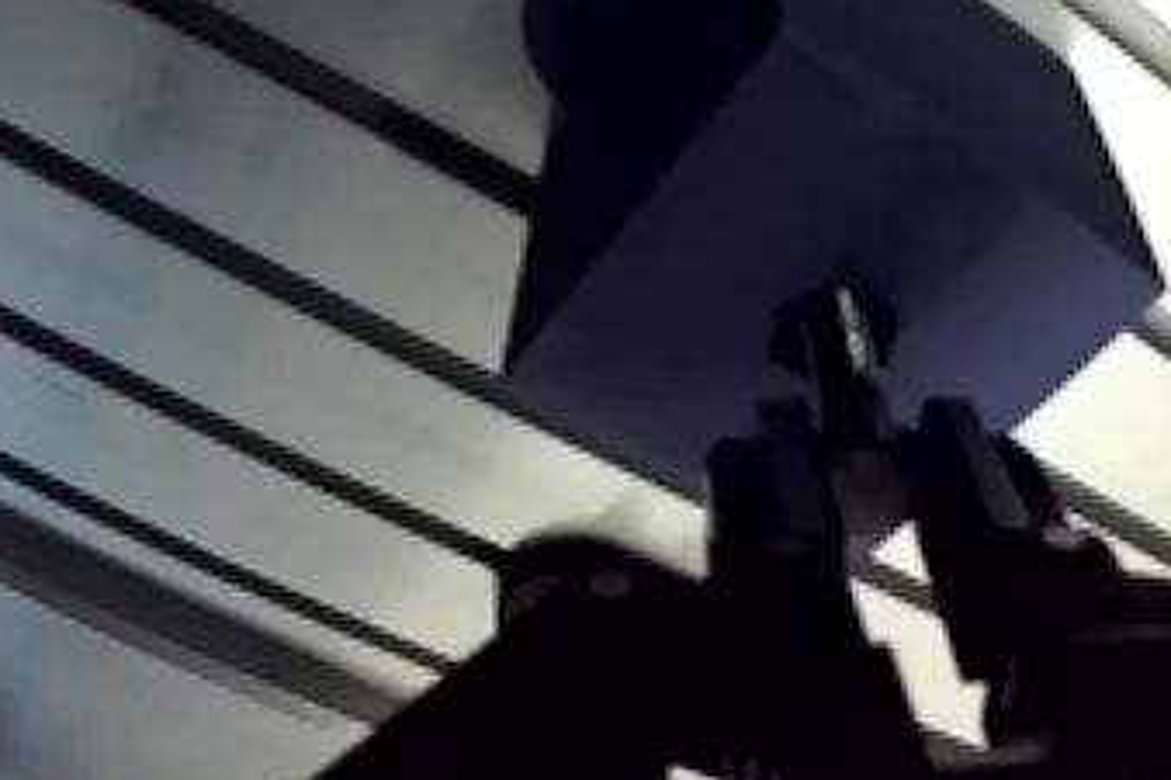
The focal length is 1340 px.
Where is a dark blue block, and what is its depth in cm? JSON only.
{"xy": [819, 133], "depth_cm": 17.9}
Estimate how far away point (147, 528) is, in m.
0.346
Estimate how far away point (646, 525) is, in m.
0.329
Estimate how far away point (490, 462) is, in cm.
31.8
